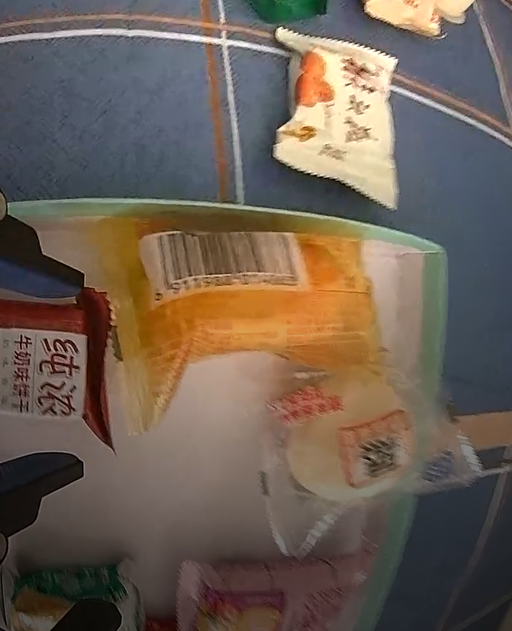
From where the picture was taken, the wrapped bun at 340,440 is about 5.9 inches away.
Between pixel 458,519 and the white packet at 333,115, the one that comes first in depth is the white packet at 333,115.
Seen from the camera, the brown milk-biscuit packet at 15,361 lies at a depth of 4.6 inches.
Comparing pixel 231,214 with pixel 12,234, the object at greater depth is pixel 231,214.
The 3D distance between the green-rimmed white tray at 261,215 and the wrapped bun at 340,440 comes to 3.5 inches.
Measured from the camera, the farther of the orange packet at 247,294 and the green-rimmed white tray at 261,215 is the green-rimmed white tray.
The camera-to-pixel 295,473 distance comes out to 6.2 inches.
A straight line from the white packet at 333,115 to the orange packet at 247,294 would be 4.1 inches long.
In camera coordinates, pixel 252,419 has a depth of 7.0 inches.
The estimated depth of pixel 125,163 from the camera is 6.0 inches.
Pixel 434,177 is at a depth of 8.4 inches.
